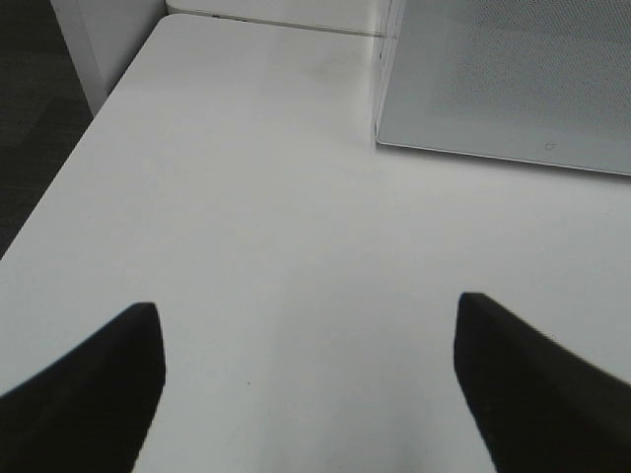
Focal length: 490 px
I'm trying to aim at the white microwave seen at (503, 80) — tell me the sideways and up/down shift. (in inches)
7.0 inches to the right, 1.1 inches up
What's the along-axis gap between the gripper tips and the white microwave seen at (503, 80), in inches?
Around 14.0 inches
